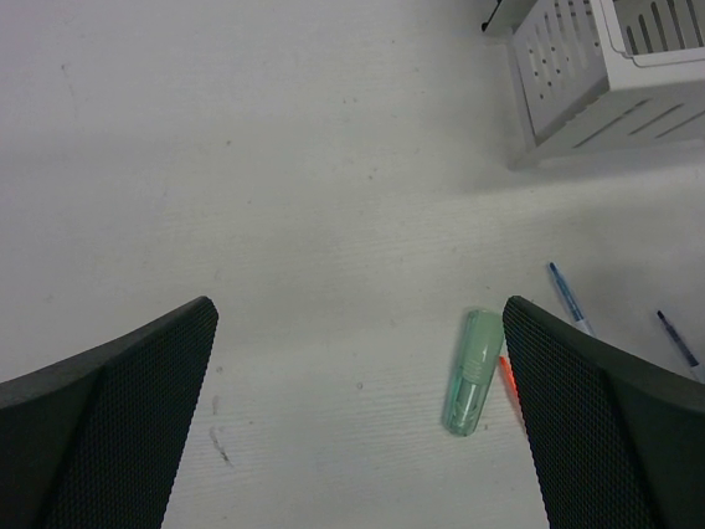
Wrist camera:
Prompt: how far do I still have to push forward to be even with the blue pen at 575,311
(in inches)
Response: ~4.5 inches.

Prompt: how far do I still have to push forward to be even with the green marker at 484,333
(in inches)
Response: ~3.7 inches.

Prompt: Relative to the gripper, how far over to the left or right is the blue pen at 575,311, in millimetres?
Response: Right 148 millimetres.

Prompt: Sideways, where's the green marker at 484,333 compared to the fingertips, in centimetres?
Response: Right 8.0 centimetres.

